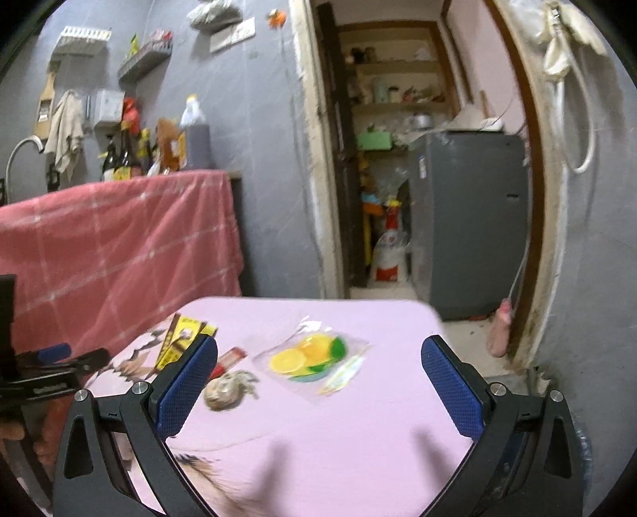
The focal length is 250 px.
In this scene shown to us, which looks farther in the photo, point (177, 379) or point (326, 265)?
point (326, 265)

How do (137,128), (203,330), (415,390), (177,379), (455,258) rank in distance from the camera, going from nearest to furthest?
(177,379) → (415,390) → (203,330) → (137,128) → (455,258)

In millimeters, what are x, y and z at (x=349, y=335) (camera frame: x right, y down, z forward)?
(41, 87, 294)

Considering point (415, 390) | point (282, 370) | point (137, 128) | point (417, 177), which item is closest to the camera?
point (415, 390)

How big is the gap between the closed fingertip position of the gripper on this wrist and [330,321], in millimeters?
205

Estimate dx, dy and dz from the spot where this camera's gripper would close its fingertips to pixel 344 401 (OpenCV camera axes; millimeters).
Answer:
(24, 85, 64)

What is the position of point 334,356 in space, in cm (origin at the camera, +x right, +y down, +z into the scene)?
(2.0, 10.1, 25.7)

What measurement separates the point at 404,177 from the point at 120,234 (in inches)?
66.58

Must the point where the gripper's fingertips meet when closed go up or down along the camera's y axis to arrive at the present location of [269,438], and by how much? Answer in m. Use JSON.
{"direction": "down", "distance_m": 0.104}

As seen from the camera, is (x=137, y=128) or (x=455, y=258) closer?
(x=137, y=128)

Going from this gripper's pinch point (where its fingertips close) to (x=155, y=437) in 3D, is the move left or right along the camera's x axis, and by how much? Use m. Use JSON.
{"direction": "left", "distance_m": 0.044}

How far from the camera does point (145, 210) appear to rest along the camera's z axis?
343 millimetres

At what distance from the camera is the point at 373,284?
1.547 meters

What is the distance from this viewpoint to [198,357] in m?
0.087

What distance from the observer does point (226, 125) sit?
603 millimetres

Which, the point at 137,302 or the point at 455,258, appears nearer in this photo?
the point at 137,302

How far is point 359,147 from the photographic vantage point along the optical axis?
1507 millimetres

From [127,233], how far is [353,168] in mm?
1217

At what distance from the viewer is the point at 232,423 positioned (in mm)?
175

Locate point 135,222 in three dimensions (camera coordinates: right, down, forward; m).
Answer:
(-0.302, -0.071, 0.325)

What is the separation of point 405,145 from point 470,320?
120.1cm

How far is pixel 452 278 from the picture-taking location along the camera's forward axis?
937 mm

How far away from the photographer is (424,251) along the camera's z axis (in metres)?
1.069

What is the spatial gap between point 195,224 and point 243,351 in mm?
320

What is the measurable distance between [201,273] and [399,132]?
1680 millimetres

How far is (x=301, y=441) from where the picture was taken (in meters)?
0.156

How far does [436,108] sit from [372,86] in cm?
52.1
